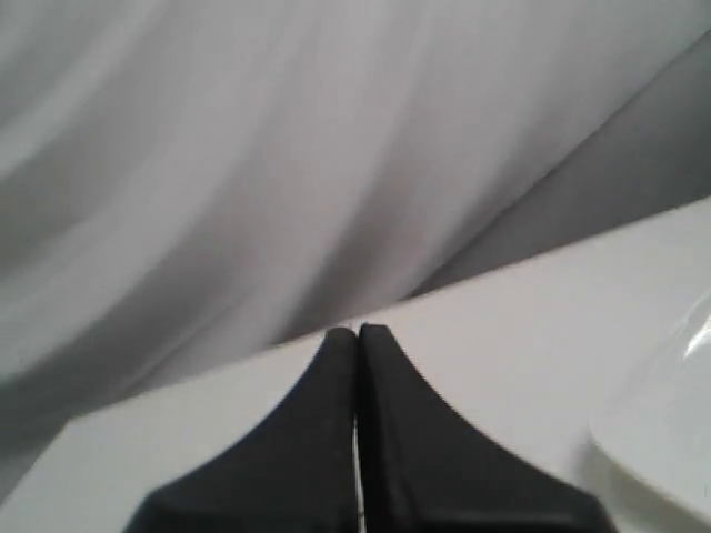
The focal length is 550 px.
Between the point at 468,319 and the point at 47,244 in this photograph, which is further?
the point at 47,244

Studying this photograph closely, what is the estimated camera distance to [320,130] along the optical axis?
0.826 metres

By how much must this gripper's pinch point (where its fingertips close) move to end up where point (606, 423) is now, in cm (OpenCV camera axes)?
(18.7, 10.4, 29.2)

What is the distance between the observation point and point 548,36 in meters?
0.792

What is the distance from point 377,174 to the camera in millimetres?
853

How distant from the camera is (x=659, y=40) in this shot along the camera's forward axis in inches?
31.91

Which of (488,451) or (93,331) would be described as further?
(93,331)

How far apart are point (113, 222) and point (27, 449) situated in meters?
0.485

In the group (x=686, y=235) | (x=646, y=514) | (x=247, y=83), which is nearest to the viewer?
(x=646, y=514)

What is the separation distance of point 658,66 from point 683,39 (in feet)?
0.159

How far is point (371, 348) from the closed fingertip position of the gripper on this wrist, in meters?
0.020

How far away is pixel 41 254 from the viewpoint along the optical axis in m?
0.893

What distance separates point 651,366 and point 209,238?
652 millimetres

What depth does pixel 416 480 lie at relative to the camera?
6.0 cm

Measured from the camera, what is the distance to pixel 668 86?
0.837 metres

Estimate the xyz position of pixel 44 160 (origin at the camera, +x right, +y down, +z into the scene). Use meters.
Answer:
(-0.468, -0.124, 0.839)

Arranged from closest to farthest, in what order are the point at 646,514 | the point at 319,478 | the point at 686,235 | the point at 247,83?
the point at 319,478
the point at 646,514
the point at 686,235
the point at 247,83

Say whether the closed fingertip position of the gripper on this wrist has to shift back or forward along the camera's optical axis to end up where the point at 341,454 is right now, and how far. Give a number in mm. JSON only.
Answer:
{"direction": "back", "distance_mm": 52}

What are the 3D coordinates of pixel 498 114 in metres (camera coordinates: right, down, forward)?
(0.219, -0.192, 0.831)

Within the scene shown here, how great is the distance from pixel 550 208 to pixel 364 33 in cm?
41.0

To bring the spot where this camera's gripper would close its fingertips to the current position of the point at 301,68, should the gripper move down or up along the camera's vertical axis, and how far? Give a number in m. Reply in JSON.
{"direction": "up", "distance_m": 0.283}

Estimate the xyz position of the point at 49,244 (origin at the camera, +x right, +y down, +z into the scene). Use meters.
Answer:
(-0.488, 0.005, 0.887)

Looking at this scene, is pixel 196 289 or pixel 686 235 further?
pixel 196 289

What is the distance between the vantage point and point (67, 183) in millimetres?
852

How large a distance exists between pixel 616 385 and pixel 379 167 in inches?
19.53

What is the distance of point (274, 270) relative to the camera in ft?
2.982

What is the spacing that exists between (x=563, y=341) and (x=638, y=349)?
66mm
